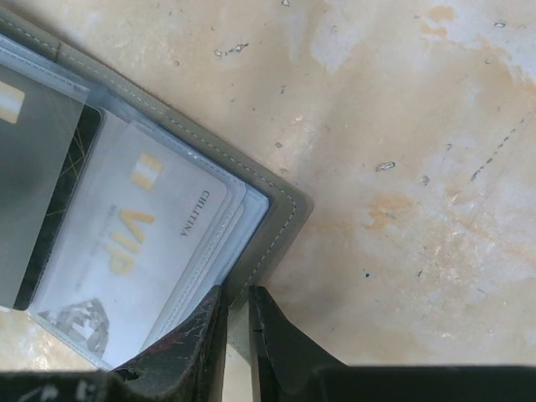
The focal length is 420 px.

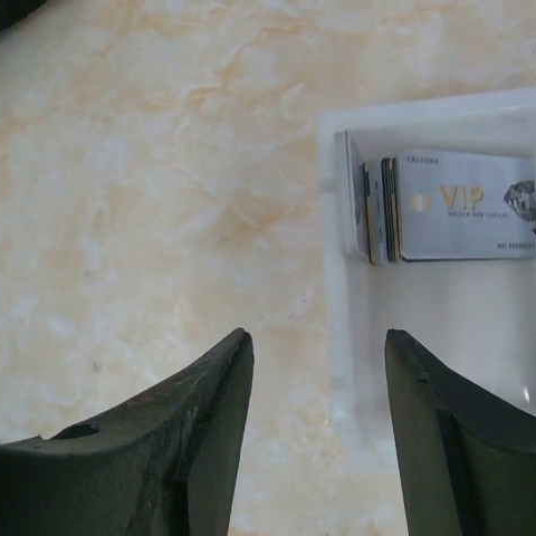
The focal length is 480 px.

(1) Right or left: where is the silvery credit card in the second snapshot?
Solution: right
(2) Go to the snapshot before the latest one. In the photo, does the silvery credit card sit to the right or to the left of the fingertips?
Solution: left
